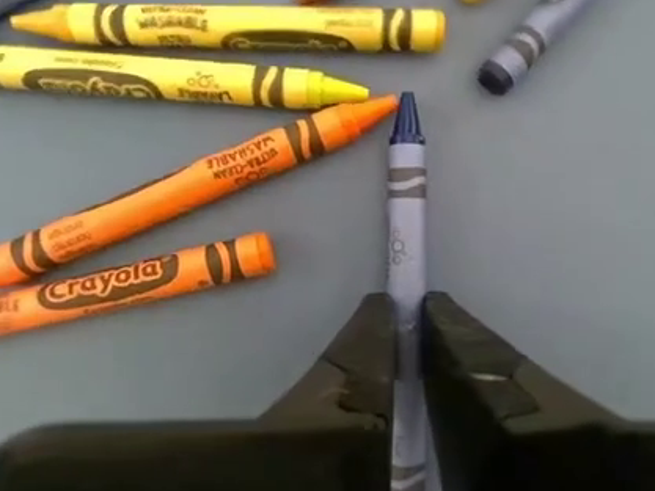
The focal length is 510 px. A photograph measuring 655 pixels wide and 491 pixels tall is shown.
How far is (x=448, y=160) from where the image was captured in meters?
0.11

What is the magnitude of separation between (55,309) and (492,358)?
0.09 metres

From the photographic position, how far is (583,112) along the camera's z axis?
11.0cm

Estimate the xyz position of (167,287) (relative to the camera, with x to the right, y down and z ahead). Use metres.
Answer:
(-0.032, 0.008, 0.106)

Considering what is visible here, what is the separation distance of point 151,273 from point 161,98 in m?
0.04

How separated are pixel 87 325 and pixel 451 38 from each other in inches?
3.97

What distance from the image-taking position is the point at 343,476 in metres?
0.04

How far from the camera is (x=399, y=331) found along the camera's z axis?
0.10 meters

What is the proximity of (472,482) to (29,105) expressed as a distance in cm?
11.5

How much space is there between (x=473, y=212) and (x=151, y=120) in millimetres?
73

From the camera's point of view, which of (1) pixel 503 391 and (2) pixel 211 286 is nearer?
(1) pixel 503 391

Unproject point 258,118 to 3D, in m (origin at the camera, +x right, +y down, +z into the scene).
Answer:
(-0.015, -0.028, 0.113)

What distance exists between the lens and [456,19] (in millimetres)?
112

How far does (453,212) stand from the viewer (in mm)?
111

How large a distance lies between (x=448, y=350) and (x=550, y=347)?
4.2 cm

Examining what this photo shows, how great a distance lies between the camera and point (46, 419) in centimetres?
11.2

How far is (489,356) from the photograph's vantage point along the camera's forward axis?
7.3 centimetres

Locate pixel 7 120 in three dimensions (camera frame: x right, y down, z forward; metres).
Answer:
(-0.069, -0.027, 0.115)

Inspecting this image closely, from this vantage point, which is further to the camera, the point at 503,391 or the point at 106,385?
the point at 106,385

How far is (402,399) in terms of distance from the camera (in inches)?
4.14

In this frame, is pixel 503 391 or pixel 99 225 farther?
pixel 99 225
